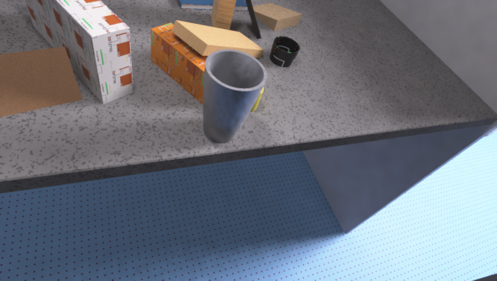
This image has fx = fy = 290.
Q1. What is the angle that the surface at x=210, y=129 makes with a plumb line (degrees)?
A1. 8

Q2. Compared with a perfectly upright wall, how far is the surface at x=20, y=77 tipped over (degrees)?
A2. 43

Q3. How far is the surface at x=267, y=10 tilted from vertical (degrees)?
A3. 75

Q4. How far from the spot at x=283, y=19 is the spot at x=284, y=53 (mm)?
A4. 150

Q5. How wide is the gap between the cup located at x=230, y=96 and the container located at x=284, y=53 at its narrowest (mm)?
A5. 195

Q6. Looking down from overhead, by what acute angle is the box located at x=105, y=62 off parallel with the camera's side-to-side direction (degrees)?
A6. 44

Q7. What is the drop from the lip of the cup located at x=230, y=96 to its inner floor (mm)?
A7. 120

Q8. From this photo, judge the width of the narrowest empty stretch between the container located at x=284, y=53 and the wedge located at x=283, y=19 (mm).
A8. 80

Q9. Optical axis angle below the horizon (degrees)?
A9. 49

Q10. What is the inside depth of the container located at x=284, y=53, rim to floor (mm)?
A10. 33

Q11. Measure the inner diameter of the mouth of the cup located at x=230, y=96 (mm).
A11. 71

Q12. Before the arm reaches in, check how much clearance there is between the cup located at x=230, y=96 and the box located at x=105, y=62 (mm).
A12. 110

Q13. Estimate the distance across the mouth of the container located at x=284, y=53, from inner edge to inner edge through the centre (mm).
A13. 54

